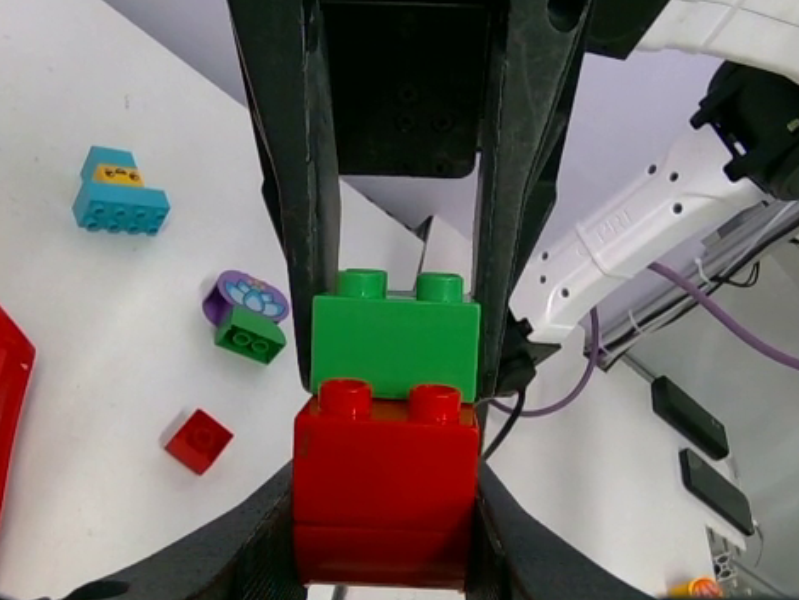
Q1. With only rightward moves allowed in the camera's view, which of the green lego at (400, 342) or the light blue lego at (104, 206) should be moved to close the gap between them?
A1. the light blue lego

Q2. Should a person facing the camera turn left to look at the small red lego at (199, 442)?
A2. no

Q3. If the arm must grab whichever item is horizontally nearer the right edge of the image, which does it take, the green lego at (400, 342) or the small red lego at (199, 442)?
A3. the green lego

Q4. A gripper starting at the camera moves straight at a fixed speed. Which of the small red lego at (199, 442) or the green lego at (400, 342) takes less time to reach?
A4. the green lego

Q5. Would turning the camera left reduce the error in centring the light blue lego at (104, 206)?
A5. yes

